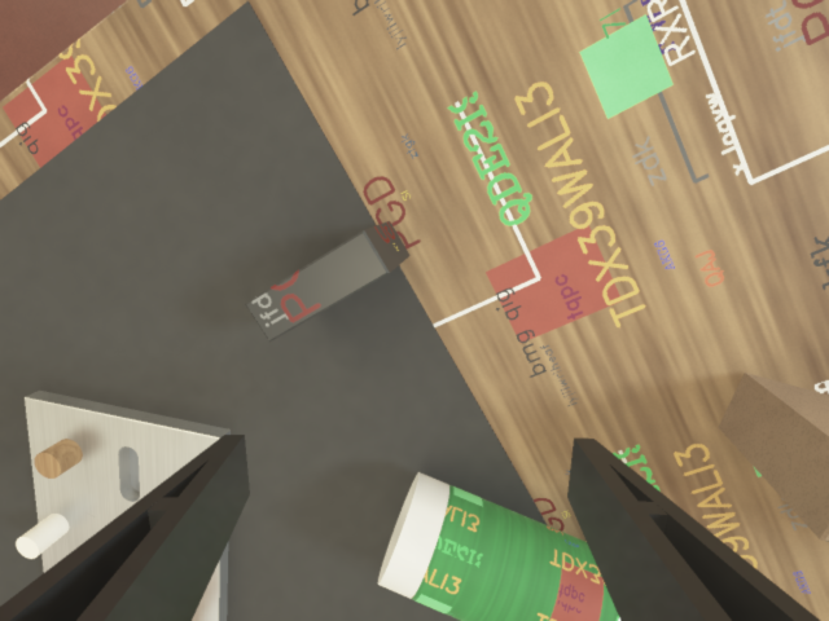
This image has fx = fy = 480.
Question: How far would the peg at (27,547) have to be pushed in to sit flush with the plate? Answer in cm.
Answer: 1.9

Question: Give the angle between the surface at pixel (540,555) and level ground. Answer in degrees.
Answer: 66

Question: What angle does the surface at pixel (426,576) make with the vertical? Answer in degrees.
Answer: 83

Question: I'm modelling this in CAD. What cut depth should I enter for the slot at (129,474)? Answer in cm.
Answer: 0.8

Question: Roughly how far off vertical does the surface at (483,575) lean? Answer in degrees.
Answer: 60

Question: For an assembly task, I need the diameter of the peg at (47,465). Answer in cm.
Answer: 1.5

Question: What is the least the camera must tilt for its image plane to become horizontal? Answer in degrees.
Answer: 17

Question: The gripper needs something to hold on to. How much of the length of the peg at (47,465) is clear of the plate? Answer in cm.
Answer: 1.4

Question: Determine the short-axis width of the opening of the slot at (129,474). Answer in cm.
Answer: 1.2

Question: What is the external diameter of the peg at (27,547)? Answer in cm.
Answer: 1.4

